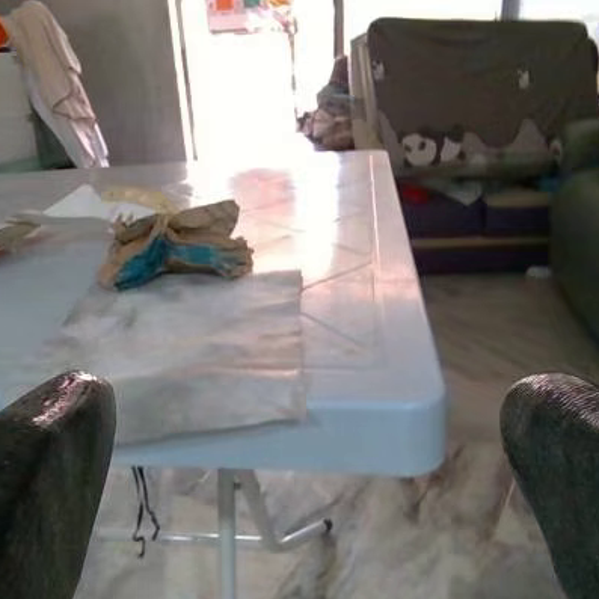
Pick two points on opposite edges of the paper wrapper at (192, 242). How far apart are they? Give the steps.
True size ≈ 9.5 cm
Opposite edges: (109, 252), (238, 238)
Size in the image = √((238 − 109)² + (252 − 238)²) = 130 px
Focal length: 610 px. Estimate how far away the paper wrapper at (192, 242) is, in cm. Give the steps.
Depth = focal length × true size / size in the image = 610 × 9.5 / 130 = 44.6 cm
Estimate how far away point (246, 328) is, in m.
0.350
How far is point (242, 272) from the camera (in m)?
0.426
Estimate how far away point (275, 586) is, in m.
1.085
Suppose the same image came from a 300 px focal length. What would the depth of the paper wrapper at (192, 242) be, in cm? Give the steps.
Depth = focal length × true size / size in the image = 300 × 9.5 / 130 = 21.9 cm
